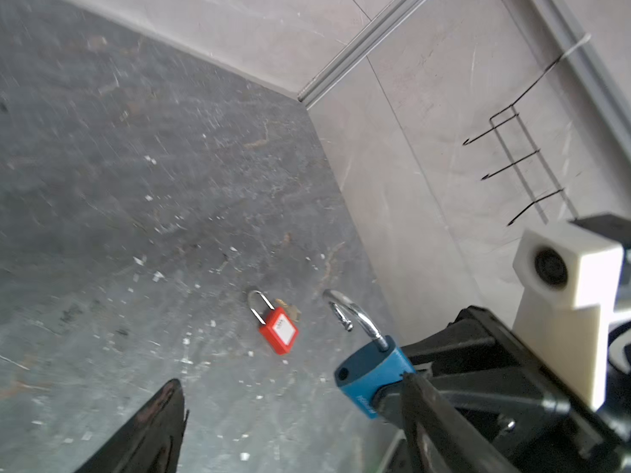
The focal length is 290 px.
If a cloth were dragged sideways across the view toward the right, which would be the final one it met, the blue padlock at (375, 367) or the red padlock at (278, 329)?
The blue padlock
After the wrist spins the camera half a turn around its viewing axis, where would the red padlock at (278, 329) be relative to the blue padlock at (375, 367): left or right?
Right
